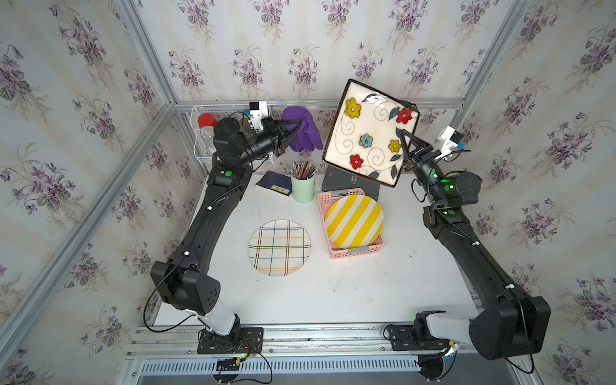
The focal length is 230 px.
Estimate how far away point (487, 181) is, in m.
0.894
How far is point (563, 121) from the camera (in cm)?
63.1
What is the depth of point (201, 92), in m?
0.948
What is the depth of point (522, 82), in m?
0.745
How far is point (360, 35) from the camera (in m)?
0.816
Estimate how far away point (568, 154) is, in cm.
61.8
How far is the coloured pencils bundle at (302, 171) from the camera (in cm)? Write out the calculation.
Real size ≈ 11.9 cm
Endpoints: (288, 171), (315, 171)
Apparent size = 315 - 288 = 27 px
Depth = focal length * real size / apparent size = 230 * 11.9 / 27 = 101.4 cm
